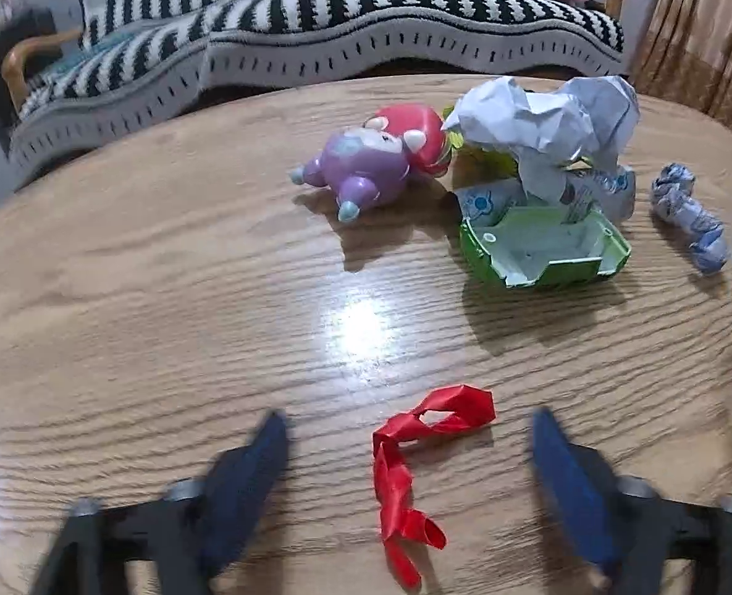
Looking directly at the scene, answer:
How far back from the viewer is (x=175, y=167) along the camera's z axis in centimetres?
24.4

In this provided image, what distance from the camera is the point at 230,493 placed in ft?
0.25

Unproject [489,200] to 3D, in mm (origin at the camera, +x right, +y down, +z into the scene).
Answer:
(53, -43, 157)

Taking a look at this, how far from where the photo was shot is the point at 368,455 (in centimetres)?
11.7

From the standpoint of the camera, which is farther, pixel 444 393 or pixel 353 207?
pixel 353 207

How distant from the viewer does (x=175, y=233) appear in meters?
0.20

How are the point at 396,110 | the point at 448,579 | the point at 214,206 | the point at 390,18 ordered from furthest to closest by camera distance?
the point at 390,18
the point at 214,206
the point at 396,110
the point at 448,579

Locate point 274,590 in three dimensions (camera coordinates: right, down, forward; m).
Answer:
(-0.031, 0.090, 0.090)

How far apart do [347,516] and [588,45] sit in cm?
109.5

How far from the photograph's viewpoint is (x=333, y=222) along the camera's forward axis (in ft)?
0.62

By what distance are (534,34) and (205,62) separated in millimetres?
730

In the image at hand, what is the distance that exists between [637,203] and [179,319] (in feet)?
0.89

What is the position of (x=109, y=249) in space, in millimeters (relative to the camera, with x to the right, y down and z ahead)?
(-159, -31, 194)

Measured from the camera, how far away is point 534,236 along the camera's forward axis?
0.489 ft

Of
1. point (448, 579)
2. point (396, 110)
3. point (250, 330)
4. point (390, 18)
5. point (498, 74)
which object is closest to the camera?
point (448, 579)

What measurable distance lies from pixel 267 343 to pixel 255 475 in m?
0.07

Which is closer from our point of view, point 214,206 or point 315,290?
point 315,290

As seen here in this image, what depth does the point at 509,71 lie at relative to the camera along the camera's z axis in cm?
74.6

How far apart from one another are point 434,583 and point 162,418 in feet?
0.38

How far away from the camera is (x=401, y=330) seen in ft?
0.48

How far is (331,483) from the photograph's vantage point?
0.11 m

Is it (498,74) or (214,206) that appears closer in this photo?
(214,206)

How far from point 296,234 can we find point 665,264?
201mm
